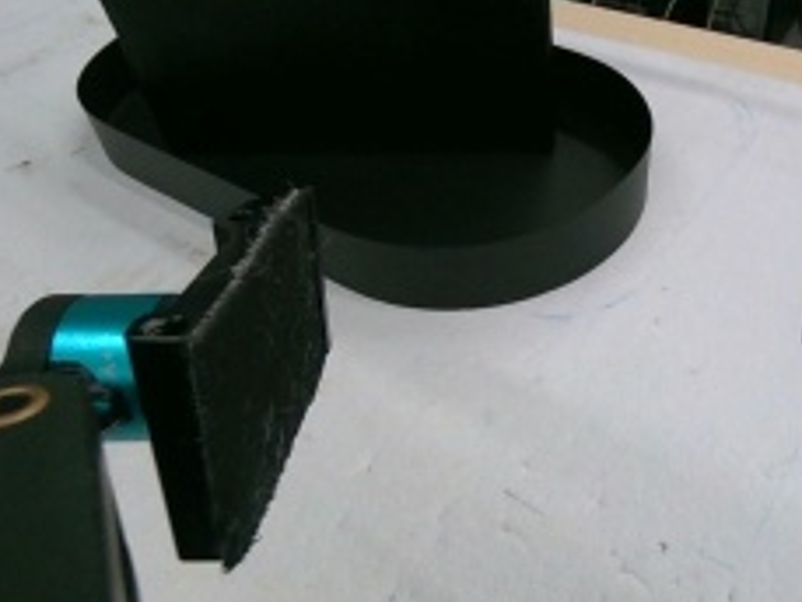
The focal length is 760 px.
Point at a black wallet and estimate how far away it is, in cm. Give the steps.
Location: (313, 43)
Opposite edges: (123, 53), (550, 39)
Apparent size = √((550 − 123)² + (53 − 39)²) = 427 px
Real size ≈ 18.6 cm
Depth = focal length × real size / apparent size = 760 × 18.6 / 427 = 33.1 cm
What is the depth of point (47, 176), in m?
0.360
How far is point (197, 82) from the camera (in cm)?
33.7
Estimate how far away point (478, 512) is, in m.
0.214
